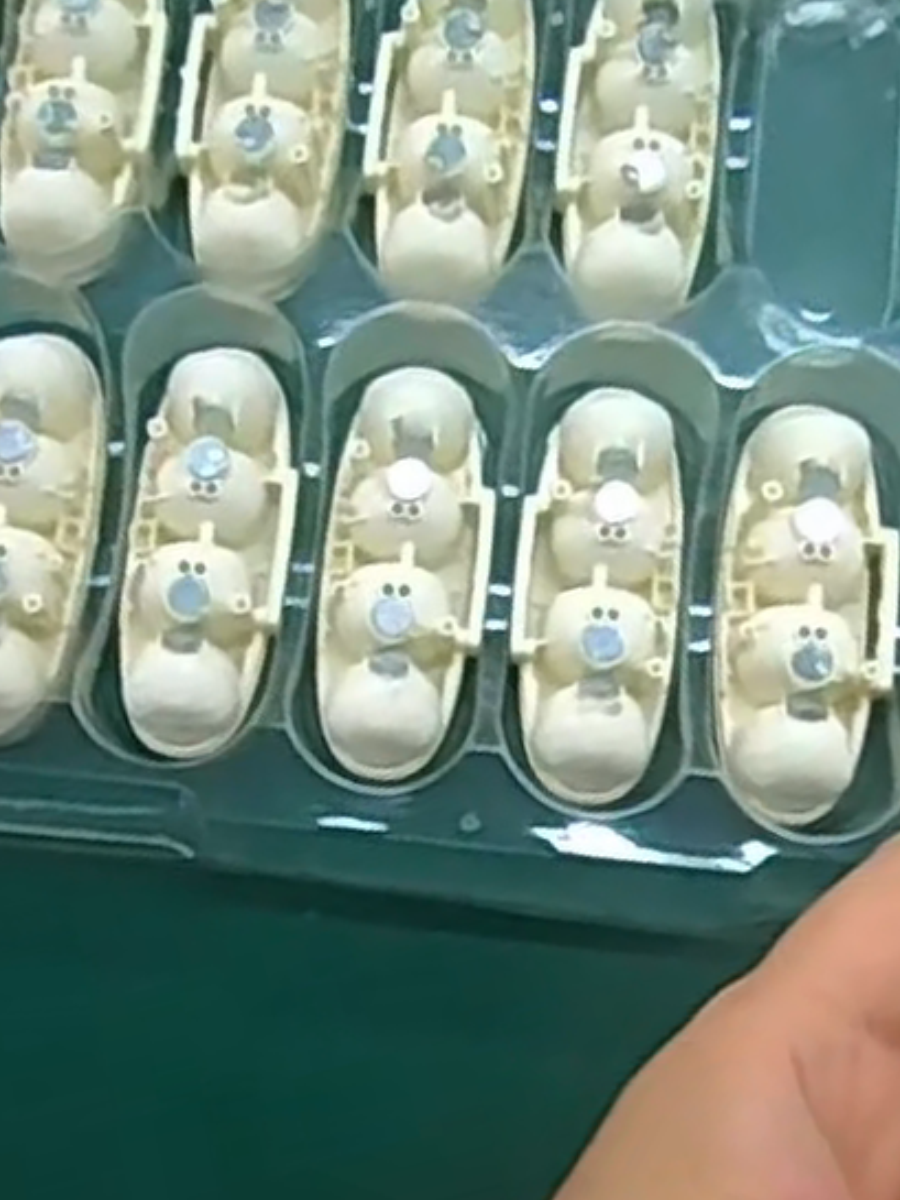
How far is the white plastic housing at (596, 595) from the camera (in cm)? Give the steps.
Endpoints: (607, 387), (586, 806)
True span ≈ 6.5 cm
Apparent span = √((607 - 586)² + (806 - 387)²) = 420 px
Focal length ≈ 1660 px
Distance = focal length × true span / apparent span = 1660 × 6.5 / 420 = 25.7 cm
